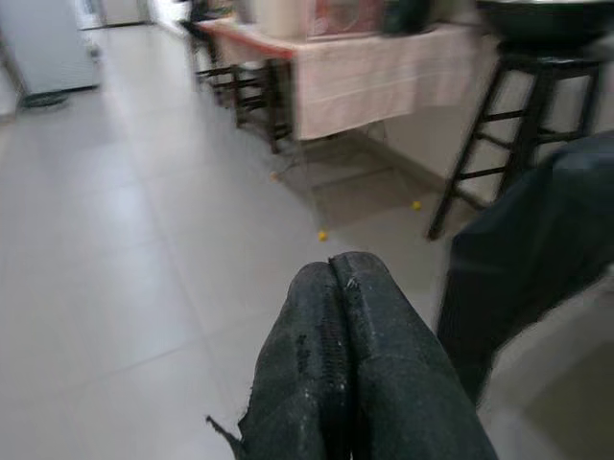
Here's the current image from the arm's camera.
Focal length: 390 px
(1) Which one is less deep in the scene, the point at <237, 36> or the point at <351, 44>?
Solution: The point at <351, 44>.
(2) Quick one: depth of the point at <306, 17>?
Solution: 86.7 cm.
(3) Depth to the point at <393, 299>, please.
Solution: 7.4 cm.
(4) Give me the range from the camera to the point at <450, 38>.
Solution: 100.6 cm.
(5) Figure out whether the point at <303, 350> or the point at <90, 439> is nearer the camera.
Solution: The point at <303, 350>.
